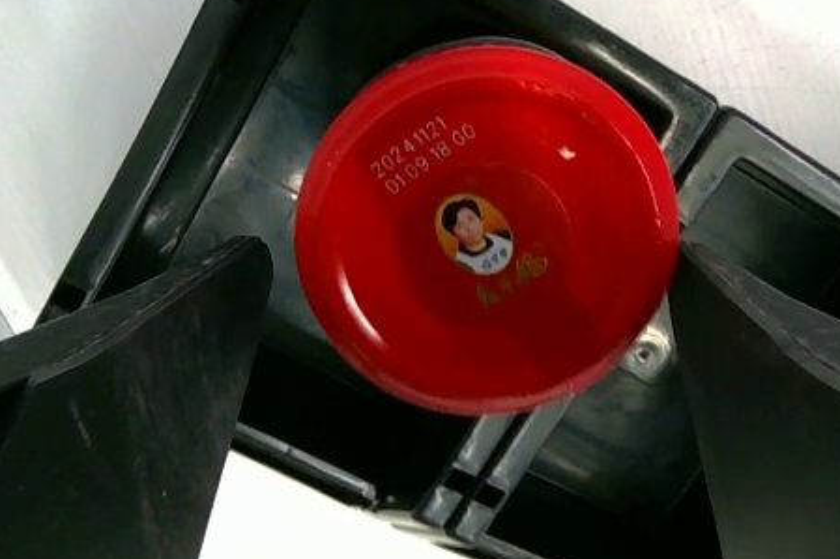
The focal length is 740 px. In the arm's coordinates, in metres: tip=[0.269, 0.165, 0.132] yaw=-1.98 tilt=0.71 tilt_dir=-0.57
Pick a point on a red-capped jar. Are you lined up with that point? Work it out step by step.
Red-capped jar: at (487, 251)
Where the gripper would land if it went straight down: (464, 256)
Offset right in the picture ≈ 0.000 m
Offset up in the picture ≈ 0.009 m
Picture right, in the arm's axes = (cos(yaw), sin(yaw)) = (cos(-1.98), sin(-1.98)) = (-0.398, -0.917)
Picture up, in the arm's axes = (-sin(yaw), cos(yaw)) = (0.917, -0.398)
Move = offset right × picture right + offset up × picture up = 0.000 × (-0.398, -0.917) + 0.009 × (0.917, -0.398) = (0.008, -0.004) m
New position = tip + move = (0.269, 0.165) + (0.008, -0.004) = (0.277, 0.161) m
Length of the move = √(0.008² + (-0.004)²) = 0.009 m
Lined up (within 0.02 m)? 0.009 < 0.02, so yes
